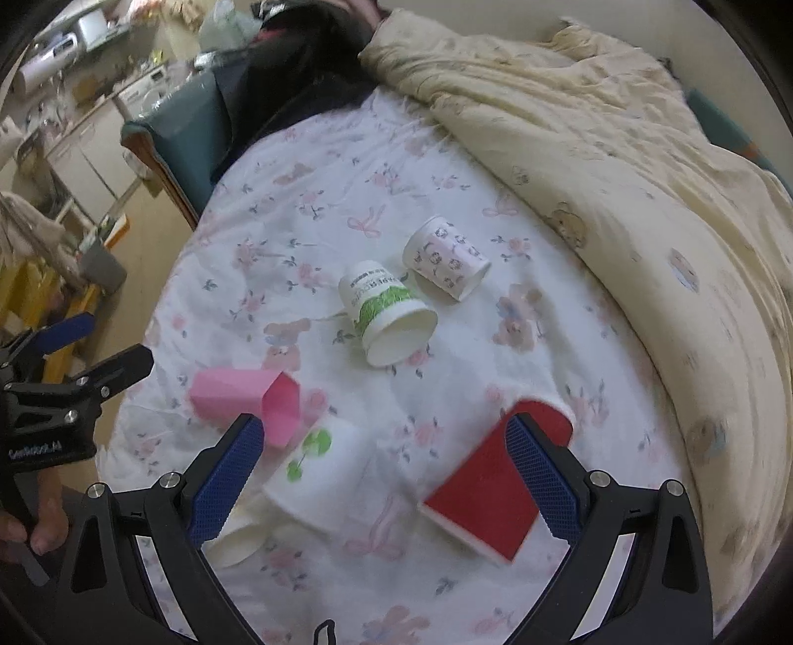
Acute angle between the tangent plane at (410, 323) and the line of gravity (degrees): 5 deg
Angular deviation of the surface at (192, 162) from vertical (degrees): 0 deg
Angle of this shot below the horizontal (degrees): 63 deg
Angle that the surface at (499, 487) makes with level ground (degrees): 24 deg
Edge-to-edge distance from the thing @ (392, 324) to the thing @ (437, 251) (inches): 1.2 inches
